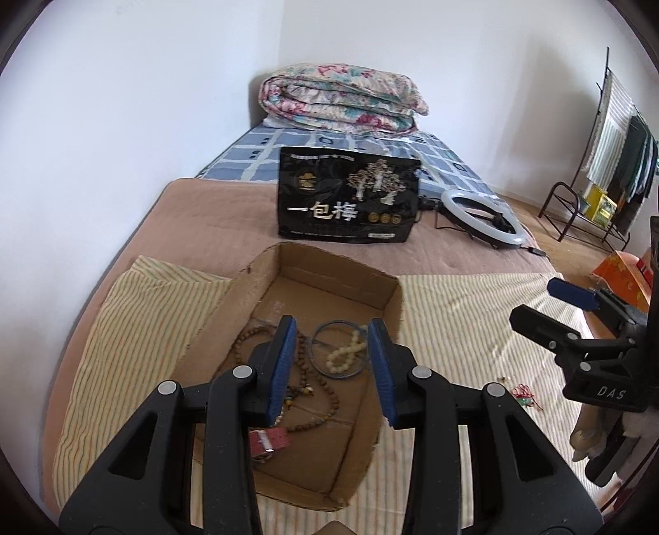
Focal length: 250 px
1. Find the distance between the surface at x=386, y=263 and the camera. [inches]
Estimated at 16.0 inches.
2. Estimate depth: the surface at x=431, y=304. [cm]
34.7 centimeters, roughly.
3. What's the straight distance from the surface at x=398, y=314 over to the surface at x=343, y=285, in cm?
Approximately 9.1 centimeters.
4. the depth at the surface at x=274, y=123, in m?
Roughly 0.976 meters from the viewpoint.
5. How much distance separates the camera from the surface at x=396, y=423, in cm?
About 6.4 centimeters.
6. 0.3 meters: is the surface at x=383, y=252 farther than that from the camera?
yes
